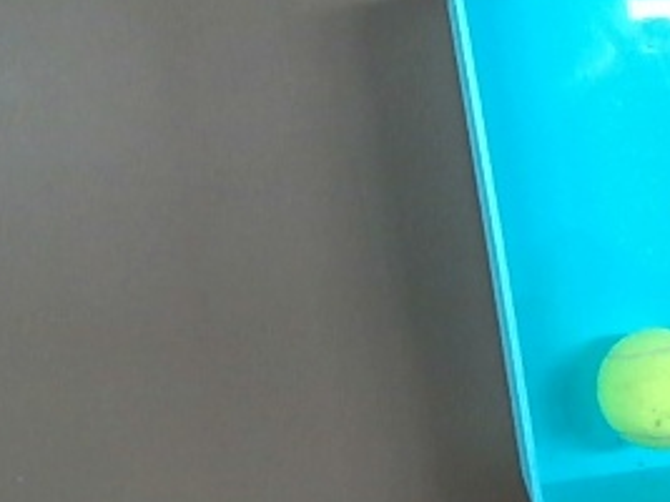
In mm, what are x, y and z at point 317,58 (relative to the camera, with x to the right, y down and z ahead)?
(-11, -113, 570)

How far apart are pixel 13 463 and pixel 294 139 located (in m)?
0.26

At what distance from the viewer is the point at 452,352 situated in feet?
1.90

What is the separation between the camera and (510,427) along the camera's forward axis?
580mm

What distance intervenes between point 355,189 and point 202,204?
9.1 cm

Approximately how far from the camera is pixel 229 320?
57.9 centimetres

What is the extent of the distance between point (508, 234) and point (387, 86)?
0.11 m

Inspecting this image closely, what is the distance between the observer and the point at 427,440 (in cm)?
58.1

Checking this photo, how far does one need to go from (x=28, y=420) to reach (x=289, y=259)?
187mm

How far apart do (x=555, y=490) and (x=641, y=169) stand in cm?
19.4

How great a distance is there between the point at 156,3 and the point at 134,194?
0.11 metres

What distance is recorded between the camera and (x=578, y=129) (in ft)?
1.87

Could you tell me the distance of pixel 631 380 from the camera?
20.65 inches

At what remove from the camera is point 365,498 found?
1.915ft

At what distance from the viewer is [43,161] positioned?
1.889 ft

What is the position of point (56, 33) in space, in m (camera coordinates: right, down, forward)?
(-0.166, -0.129, 0.572)

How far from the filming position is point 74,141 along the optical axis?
57.5 centimetres

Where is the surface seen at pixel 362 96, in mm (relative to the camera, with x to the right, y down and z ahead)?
(16, -91, 571)
